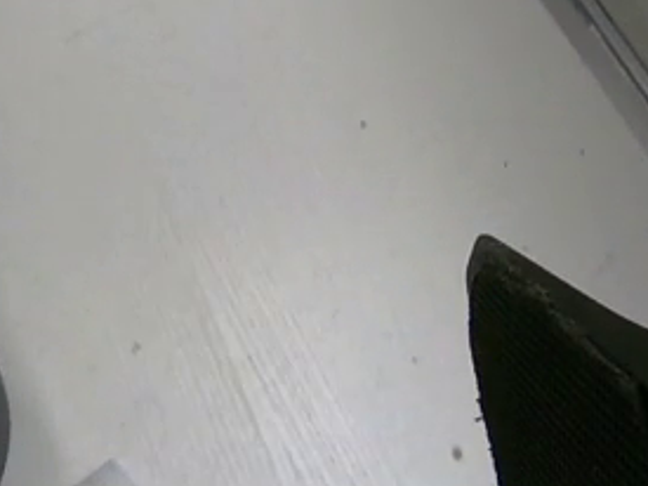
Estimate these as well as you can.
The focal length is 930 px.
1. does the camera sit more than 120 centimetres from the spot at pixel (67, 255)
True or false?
false
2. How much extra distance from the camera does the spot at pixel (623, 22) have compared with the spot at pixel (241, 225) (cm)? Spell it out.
ten centimetres
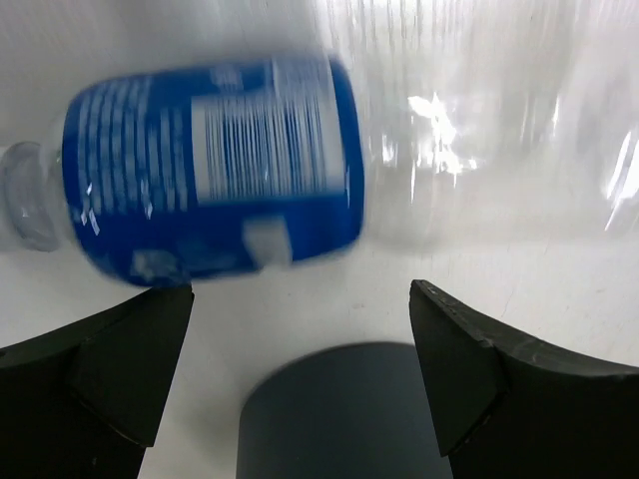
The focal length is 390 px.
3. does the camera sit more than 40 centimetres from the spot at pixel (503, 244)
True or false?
false
